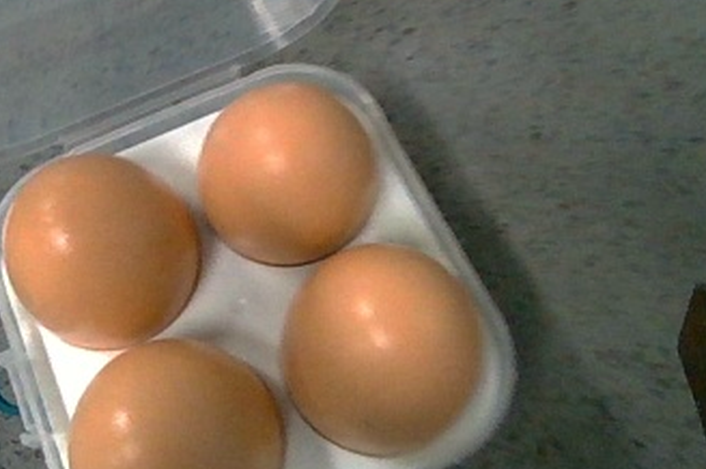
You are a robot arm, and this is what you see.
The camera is twenty-two centimetres above the work surface.
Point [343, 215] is five centimetres above the work surface.
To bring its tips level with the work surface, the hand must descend twelve centimetres.
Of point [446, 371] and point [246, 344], point [446, 371] is higher.
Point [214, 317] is three centimetres above the work surface.
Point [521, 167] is zero centimetres above the work surface.
